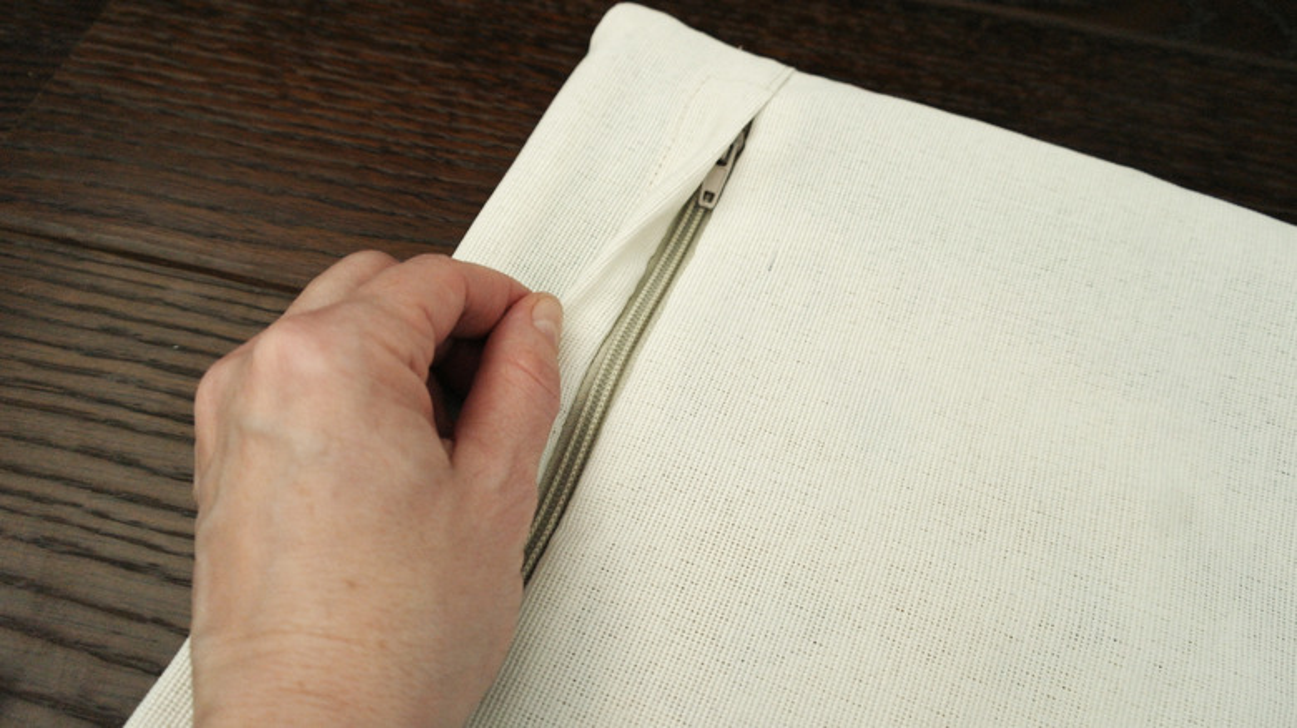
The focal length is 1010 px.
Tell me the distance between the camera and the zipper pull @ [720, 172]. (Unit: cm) 30.6 cm
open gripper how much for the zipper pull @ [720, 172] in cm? 0.6 cm
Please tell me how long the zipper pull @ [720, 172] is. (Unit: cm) 2.9 cm
